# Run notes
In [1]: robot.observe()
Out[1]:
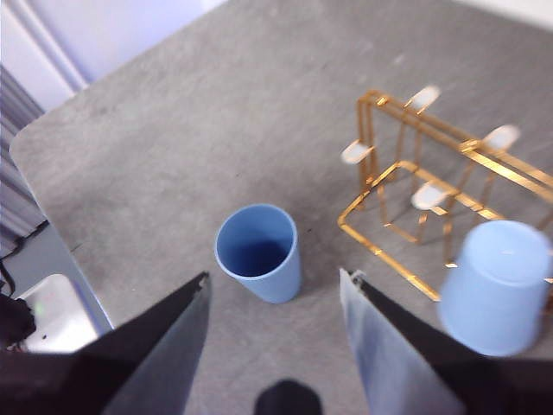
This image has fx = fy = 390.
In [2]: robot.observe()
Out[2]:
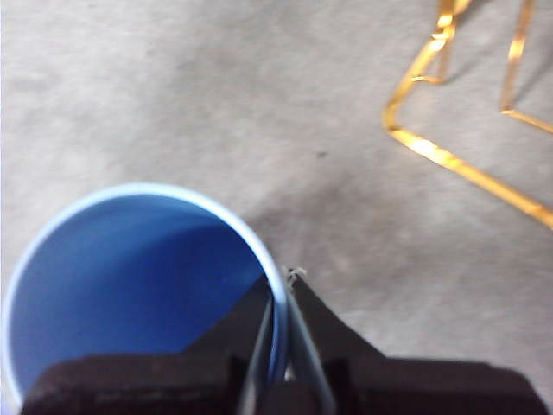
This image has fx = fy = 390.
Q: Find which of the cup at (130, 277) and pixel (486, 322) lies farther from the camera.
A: pixel (486, 322)
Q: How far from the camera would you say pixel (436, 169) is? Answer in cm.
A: 19.9
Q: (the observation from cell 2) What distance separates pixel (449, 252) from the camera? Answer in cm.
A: 19.1
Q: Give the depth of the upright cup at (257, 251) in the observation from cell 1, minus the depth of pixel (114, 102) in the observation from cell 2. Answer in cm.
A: 18.4
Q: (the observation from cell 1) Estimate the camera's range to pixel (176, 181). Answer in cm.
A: 57.7
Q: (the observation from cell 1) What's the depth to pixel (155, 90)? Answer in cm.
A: 70.2
